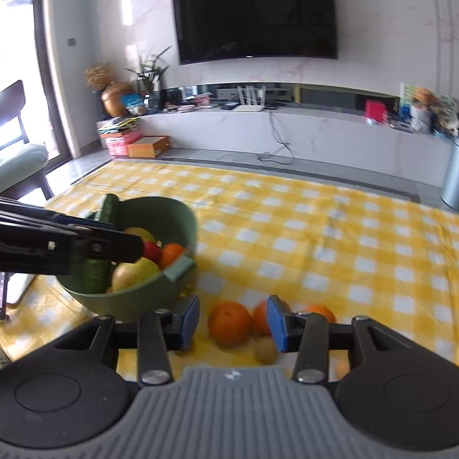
Sweeping your eyes across from the left edge, would the cucumber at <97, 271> be seen before or after the midpoint?
Before.
If the cucumber stays put and the orange at <230, 321> is nudged so they touch, which way is the orange at <230, 321> nudged, right or left, as the camera sees it?
Left.
